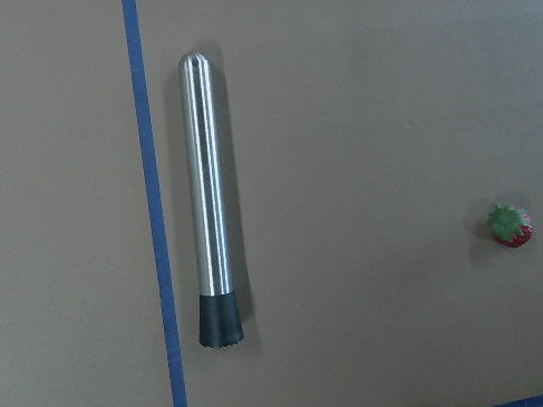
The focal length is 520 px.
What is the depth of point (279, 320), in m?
0.393
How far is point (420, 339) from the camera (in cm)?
40.9
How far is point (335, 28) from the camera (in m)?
0.405
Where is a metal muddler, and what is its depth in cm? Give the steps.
Position in the image: (221, 328)
Edges: (199, 54), (222, 345)
Span in pixels = sqrt((222 - 199)^2 + (345 - 54)^2) = 292 px
Physical span ≈ 20.8 cm
Depth = focal length * physical span / span in pixels = 520 * 20.8 / 292 = 37.0 cm
